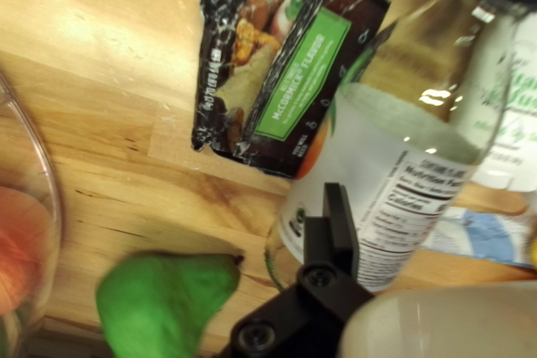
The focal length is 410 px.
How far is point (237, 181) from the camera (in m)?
0.248
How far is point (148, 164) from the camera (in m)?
0.241
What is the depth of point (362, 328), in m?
0.073
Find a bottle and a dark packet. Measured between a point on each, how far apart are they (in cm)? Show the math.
Bottle: pixel (405, 136), depth ~ 16.0 cm
Dark packet: pixel (286, 38), depth ~ 18.7 cm
Offset in the image plane ~ 6.8 cm
Depth offset = 18.7 - 16.0 = 2.7 cm
Distance = sqrt(offset in the image plane**2 + depth offset**2) = sqrt(6.8**2 + 2.7**2) = 7.3 cm
